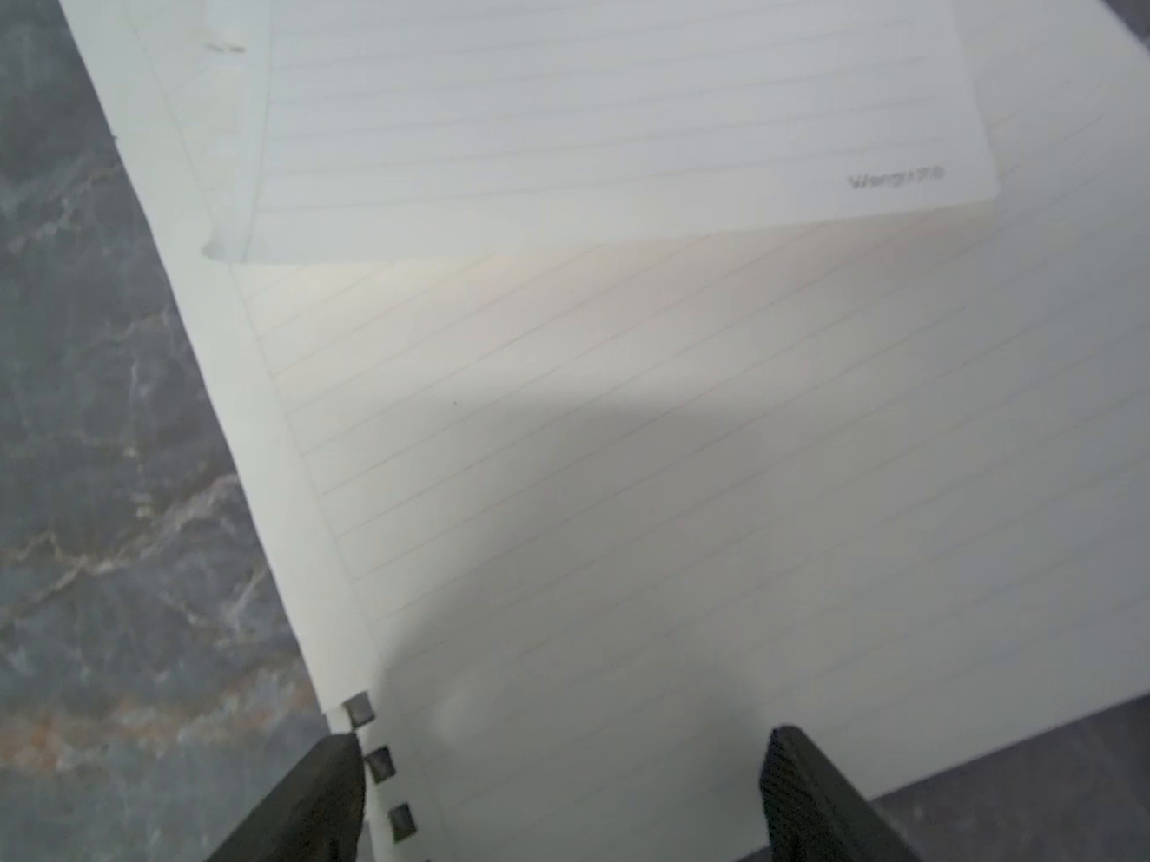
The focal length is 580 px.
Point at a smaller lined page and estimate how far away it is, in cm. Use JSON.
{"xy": [598, 81], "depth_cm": 11.8}
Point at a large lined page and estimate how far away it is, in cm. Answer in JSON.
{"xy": [733, 486], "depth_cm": 10.6}
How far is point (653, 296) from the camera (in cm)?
11.1
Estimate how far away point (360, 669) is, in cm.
10.8
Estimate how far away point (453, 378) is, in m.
0.113
